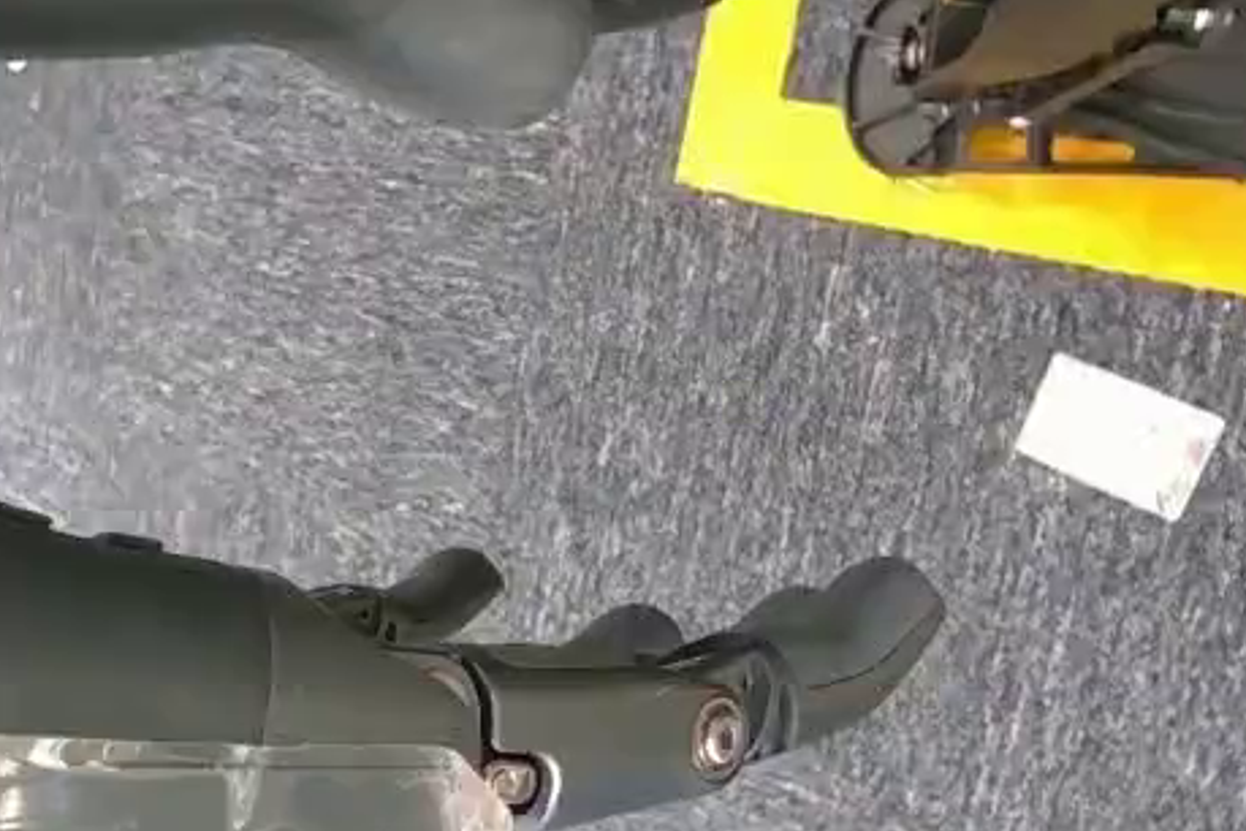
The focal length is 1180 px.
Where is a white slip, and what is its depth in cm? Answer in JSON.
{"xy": [1125, 435], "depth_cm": 56.4}
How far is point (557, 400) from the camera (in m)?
0.760
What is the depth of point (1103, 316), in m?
0.565
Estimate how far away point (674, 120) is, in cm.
69.5
